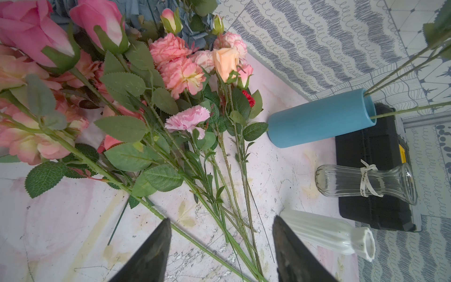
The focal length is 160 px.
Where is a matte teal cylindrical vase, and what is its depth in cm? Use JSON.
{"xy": [337, 115], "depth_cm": 31.2}
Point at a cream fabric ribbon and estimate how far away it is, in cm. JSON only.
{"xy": [365, 184], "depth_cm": 43.9}
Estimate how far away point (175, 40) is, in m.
0.239
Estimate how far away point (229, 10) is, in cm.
40.5
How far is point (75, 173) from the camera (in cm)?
20.2
